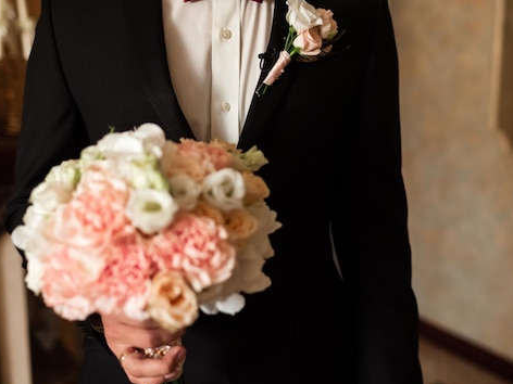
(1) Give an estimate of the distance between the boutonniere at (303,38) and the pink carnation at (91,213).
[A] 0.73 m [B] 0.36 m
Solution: B
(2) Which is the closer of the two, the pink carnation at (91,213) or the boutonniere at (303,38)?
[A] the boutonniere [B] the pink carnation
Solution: B
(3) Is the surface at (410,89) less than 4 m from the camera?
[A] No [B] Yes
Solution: B
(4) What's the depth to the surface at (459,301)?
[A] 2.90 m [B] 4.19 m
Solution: A
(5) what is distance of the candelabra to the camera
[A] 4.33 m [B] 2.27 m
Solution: B
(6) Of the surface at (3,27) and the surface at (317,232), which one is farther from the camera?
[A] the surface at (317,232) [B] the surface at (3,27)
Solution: B
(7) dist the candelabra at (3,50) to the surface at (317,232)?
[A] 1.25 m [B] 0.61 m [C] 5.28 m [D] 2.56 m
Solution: A
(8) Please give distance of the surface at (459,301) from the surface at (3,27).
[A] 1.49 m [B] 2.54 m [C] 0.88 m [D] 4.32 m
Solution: A
